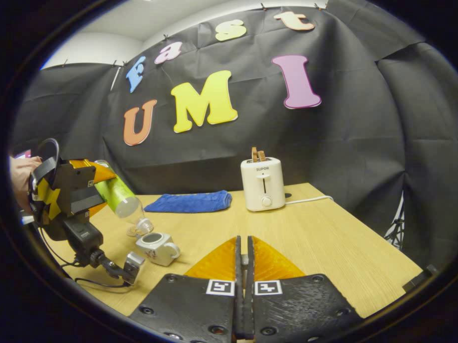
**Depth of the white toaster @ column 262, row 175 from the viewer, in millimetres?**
Relative to the camera, the white toaster @ column 262, row 175 sits at a depth of 454 millimetres.

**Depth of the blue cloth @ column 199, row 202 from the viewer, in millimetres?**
Relative to the camera, the blue cloth @ column 199, row 202 sits at a depth of 574 millimetres.

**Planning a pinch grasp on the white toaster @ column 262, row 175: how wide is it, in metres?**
The breadth of the white toaster @ column 262, row 175 is about 0.120 metres.

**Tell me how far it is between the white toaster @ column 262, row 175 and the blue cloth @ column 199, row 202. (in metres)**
The segment joining the white toaster @ column 262, row 175 and the blue cloth @ column 199, row 202 has a length of 0.283 metres.

